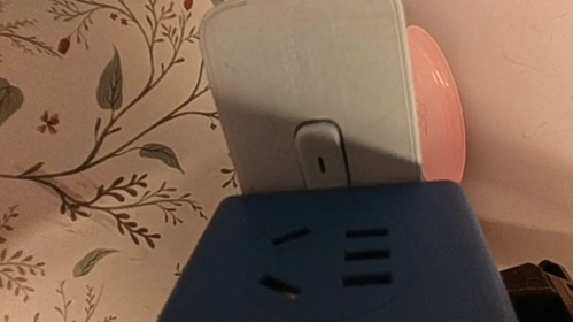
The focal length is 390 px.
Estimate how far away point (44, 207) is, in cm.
13.1
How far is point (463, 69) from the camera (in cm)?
51.5
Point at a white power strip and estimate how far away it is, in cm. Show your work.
Pixel: (307, 61)
Edge pixels: (216, 100), (410, 75)
Size in pixels = √((410 − 216)² + (100 − 75)²) = 196 px
Physical size ≈ 4.1 cm
Distance = focal length × physical size / size in pixels = 390 × 4.1 / 196 = 8.2 cm
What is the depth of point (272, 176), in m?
0.088
